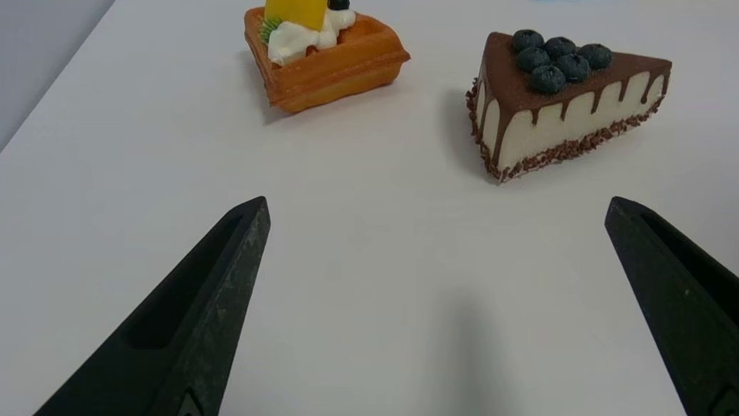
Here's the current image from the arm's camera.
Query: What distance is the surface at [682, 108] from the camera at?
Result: 0.250 m
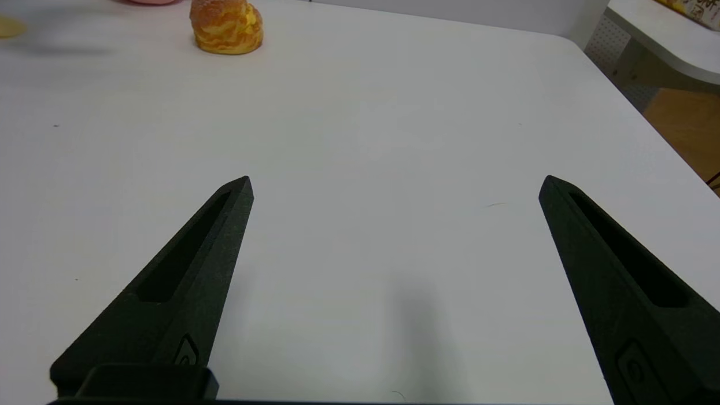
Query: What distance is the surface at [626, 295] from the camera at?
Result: 0.075 m
